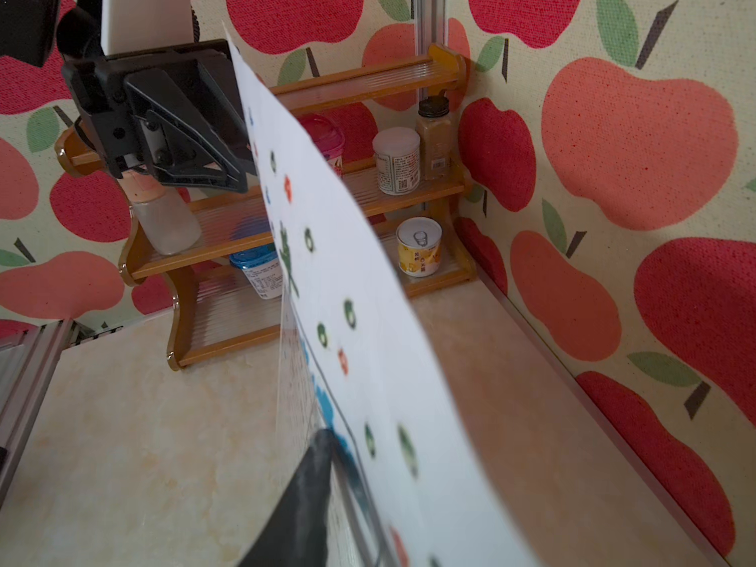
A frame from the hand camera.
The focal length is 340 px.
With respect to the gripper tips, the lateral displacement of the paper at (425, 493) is 0.9 cm to the right.
